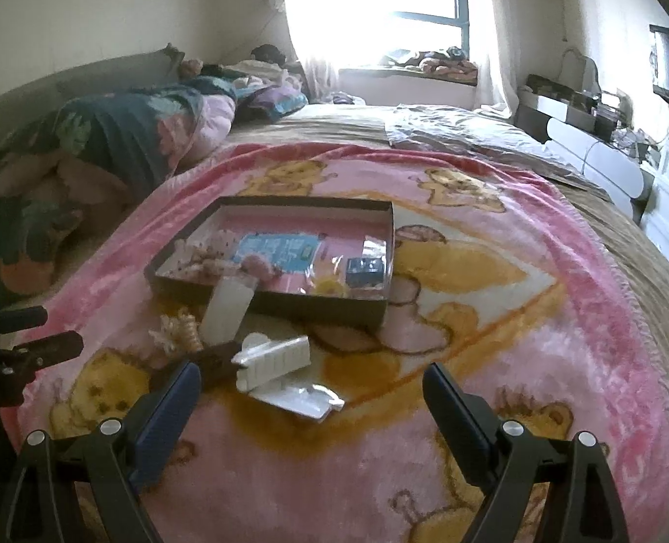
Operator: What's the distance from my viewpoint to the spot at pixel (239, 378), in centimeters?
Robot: 22.1 cm.
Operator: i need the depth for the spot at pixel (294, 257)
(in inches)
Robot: 15.5 in.
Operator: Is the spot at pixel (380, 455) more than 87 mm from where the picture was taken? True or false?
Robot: True.
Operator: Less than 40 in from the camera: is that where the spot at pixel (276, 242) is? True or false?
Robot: True.
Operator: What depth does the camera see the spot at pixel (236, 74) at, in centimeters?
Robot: 178.0 cm.
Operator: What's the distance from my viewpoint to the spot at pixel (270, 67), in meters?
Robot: 1.999 m.
